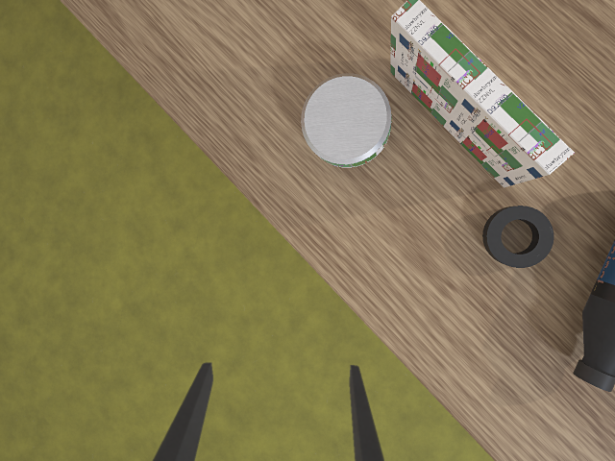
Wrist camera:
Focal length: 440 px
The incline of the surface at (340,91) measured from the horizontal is 0°.
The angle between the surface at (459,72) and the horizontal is 0°.
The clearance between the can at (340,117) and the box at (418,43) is 22 mm.
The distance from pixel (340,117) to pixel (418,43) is 112 mm.
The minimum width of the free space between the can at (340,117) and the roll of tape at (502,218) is 121 mm.
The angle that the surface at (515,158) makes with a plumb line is 0°.
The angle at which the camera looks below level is 79°.
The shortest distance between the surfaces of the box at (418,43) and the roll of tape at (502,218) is 19 mm.
